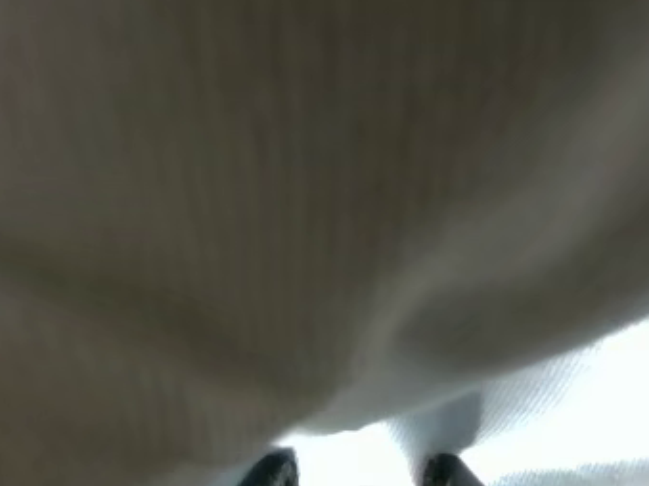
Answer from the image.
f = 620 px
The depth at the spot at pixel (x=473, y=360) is 9.3 cm.
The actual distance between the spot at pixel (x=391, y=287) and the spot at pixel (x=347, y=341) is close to 1.0 cm.
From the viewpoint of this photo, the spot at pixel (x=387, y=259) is 8.1 cm away.
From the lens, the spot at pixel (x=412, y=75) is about 6.8 cm away.
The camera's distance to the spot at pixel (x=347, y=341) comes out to 8.7 cm.
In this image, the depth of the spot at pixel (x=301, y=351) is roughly 8.7 cm.
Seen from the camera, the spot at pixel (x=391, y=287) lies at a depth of 8.4 cm.
